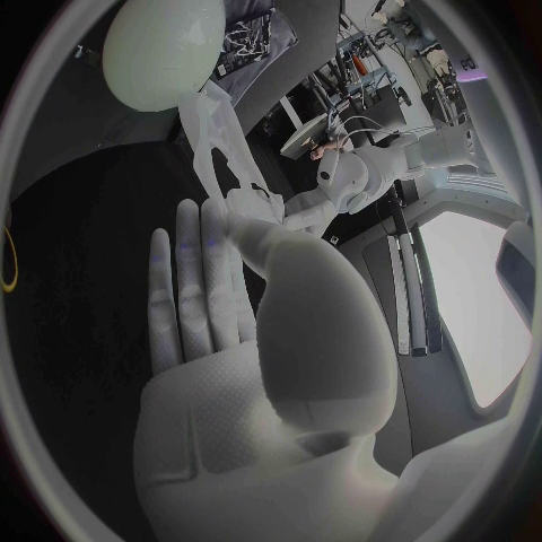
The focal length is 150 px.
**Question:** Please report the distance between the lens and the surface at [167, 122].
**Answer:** Approximately 27.3 centimeters.

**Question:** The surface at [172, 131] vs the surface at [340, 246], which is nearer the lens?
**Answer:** Looks like the surface at [172, 131].

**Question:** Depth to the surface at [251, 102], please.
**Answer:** That's 44.4 centimeters.

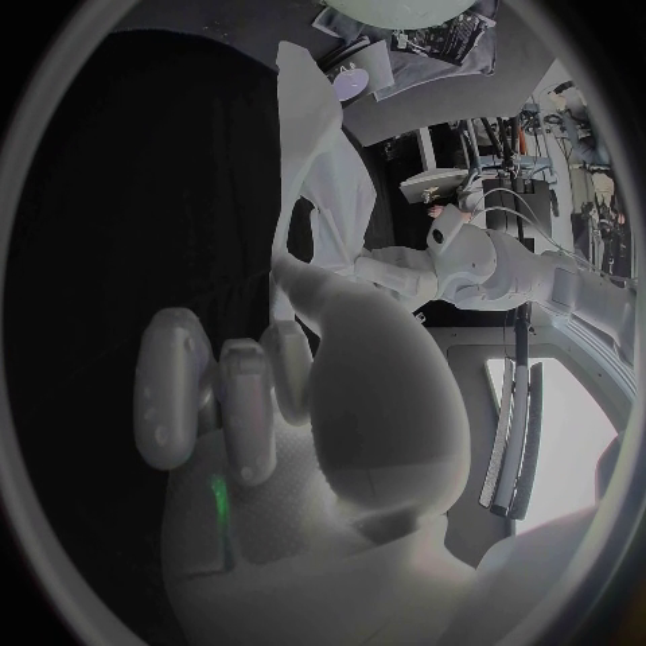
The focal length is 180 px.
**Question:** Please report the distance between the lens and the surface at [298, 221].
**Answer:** Approximately 72.2 centimeters.

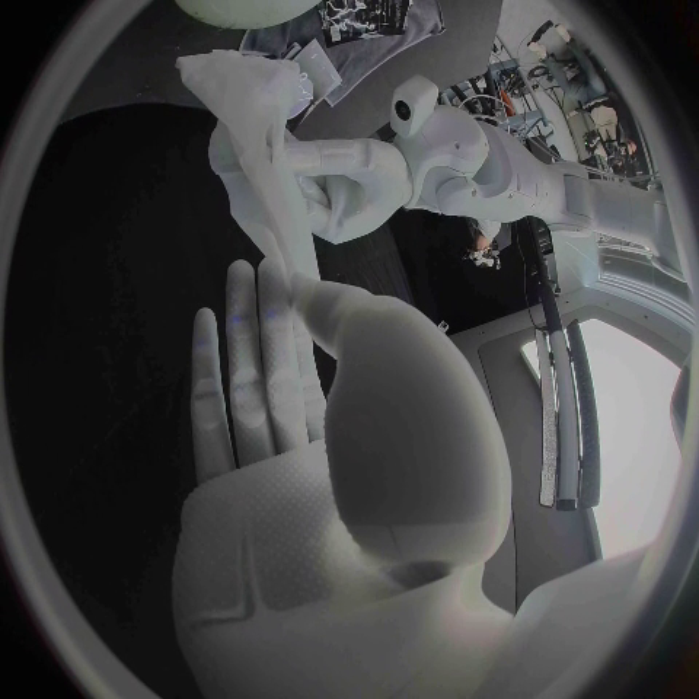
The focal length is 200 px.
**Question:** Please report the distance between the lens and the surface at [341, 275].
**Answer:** Approximately 106.7 centimeters.

